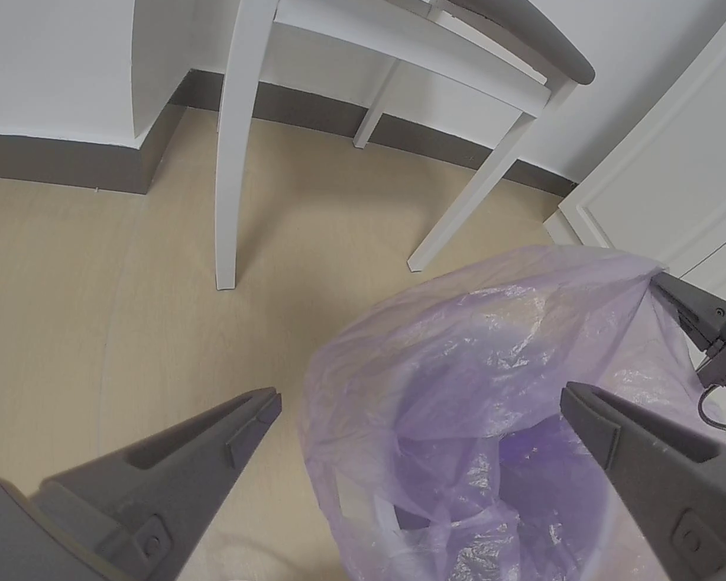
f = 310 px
depth order the spot at pixel (188, 194) vs the spot at pixel (256, 23) - farther = spot at pixel (188, 194)
3D distance between the spot at pixel (188, 194) and the spot at pixel (256, 23) (inches) = 16
estimated depth of the spot at pixel (565, 143) (inches) = 34
true distance the spot at pixel (622, 19) to the spot at pixel (206, 71) (inches) = 42
